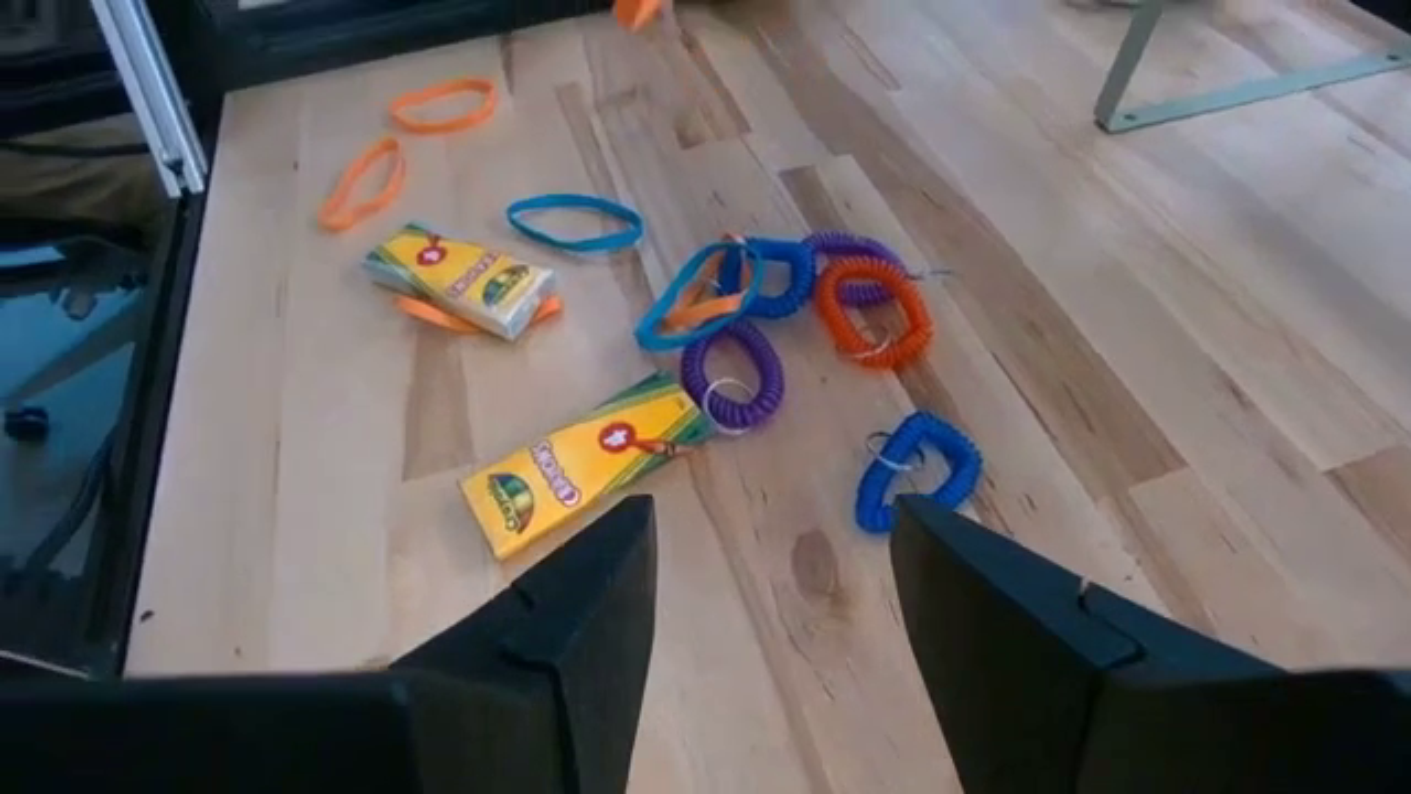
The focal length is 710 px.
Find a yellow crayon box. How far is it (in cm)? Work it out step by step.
Location: (541, 486)
Edges: (479, 521), (693, 403)
Size in the image = sqrt((693 - 479)**2 + (521 - 403)**2) = 244 px
Physical size ~ 9.5 cm
Depth = focal length * physical size / size in the image = 710 * 9.5 / 244 = 27.6 cm
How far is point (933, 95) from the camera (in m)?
0.43
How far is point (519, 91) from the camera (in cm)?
46.1
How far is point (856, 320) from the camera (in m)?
0.33
